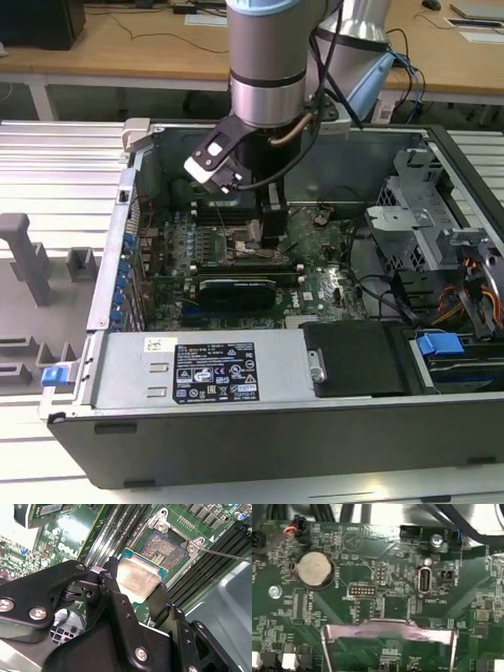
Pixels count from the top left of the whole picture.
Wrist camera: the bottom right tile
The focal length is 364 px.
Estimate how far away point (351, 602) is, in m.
0.21
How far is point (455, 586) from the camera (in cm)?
21.6
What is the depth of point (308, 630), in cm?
21.4
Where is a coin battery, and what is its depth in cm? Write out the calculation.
Position in the image: (314, 568)
Endpoints: (302, 556), (329, 583)
Apparent span = √((329 - 302)² + (583 - 556)²) = 38 px
Actual span ≈ 2.2 cm
Distance = focal length × actual span / apparent span = 364 × 2.2 / 38 = 21.1 cm
